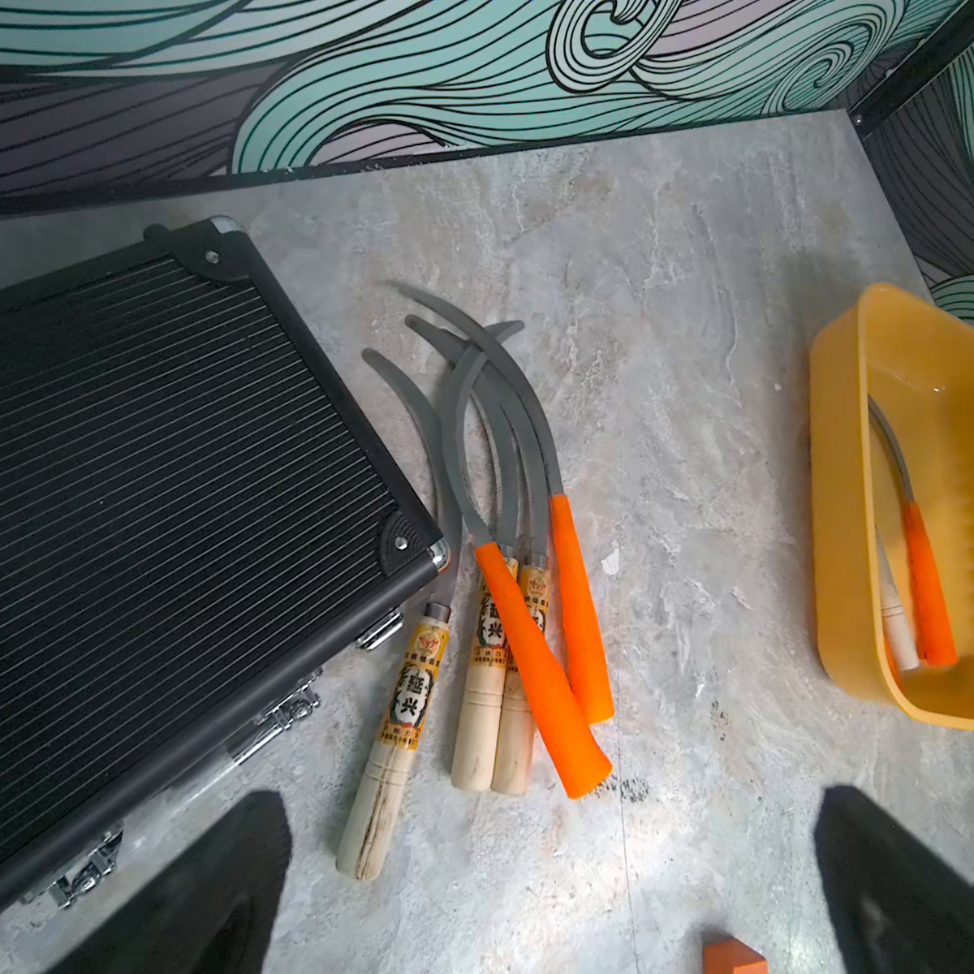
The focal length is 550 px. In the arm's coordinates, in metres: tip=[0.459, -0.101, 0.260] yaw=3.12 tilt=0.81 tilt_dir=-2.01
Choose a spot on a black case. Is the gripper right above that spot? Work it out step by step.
Black case: at (103, 515)
Where the gripper would land: (388, 698)
Gap right in the image: about -0.129 m
Gap up in the image: about 0.077 m
Image right, in the arm's axes = (cos(yaw), sin(yaw)) = (cos(3.12), sin(3.12)) = (-1.000, 0.022)
Image up, in the arm's axes = (-sin(yaw), cos(yaw)) = (-0.022, -1.000)
Move = gap right * image right + gap up * image up = -0.129 * (-1.000, 0.022) + 0.077 * (-0.022, -1.000) = (0.127, -0.080) m
Goal = tip + move = (0.459, -0.101) + (0.127, -0.080) = (0.586, -0.181) m
Distance to move = sqrt(0.127^2 + (-0.080)^2) = 0.150 m
Lined up (within 0.02 m)? 0.150 >= 0.02, so no
